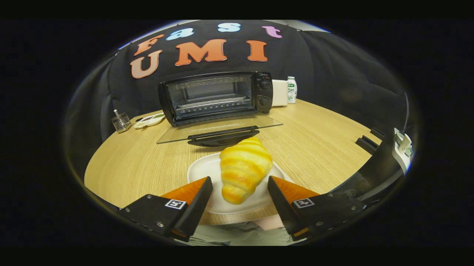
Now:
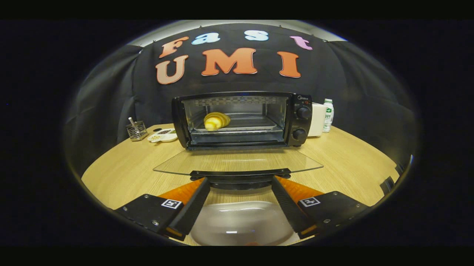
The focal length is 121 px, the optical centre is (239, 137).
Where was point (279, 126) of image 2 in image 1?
[248, 97]
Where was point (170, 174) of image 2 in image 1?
[165, 143]
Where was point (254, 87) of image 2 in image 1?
[224, 71]
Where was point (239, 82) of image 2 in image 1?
[210, 69]
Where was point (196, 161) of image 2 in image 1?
[183, 132]
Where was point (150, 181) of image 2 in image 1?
[147, 156]
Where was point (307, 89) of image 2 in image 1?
[274, 71]
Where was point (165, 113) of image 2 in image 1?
[141, 106]
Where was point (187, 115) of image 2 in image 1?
[171, 96]
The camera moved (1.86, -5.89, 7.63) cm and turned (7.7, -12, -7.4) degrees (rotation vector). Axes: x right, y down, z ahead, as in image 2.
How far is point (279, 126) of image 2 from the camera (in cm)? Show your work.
In image 1: (248, 97)
Lens distortion: too large to triangulate
Estimated depth: about 34.2 cm
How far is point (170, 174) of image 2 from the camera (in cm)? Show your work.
In image 1: (165, 143)
Lens distortion: too large to triangulate
Estimated depth: about 24.5 cm
